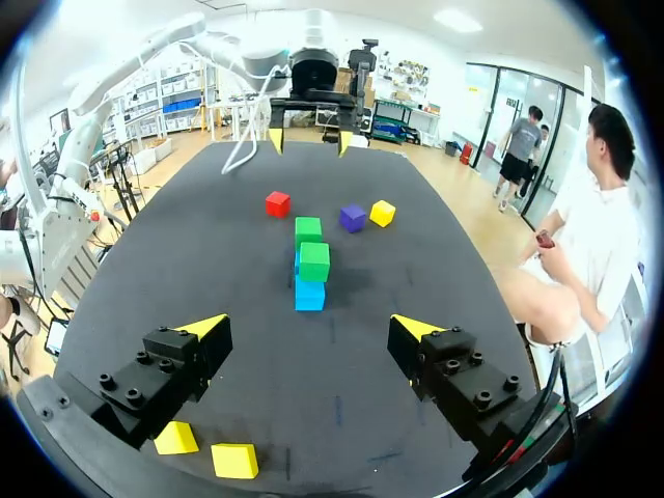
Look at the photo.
(1) Do you know how wide the purple cube located at (354,217) is? (Unit: centimetres) Digits only.
Solution: 4
(2) Edge to edge, how wide is the green cube located at (314,253)? (Unit: centimetres) Digits only.
Solution: 3
(3) Measure how far the purple cube located at (354,217) and the red cube located at (277,202) are from each other. (Unit: centimetres) Digits only.
Solution: 12
(4) Need to know how long the green cube located at (314,253) is before moving on. (Unit: centimetres) Digits only.
Solution: 4
(5) How far does the green cube located at (314,253) sit from the yellow cube located at (384,212)? (Unit: centimetres) Digits only.
Solution: 18
(6) Which is the closer of the two, the green cube located at (314,253) or the yellow cube located at (384,212)?
Solution: green cube
